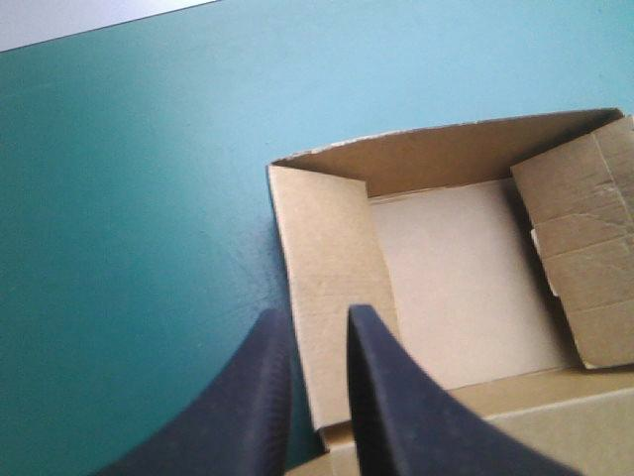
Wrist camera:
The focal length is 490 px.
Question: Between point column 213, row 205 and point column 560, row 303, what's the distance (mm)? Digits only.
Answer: 314

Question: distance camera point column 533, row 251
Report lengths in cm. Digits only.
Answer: 43.4

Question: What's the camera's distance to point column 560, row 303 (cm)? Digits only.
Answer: 41.9

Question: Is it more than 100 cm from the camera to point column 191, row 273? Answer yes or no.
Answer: No

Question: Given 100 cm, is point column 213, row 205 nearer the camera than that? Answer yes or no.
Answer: Yes

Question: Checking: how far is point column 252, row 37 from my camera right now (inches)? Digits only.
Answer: 20.2

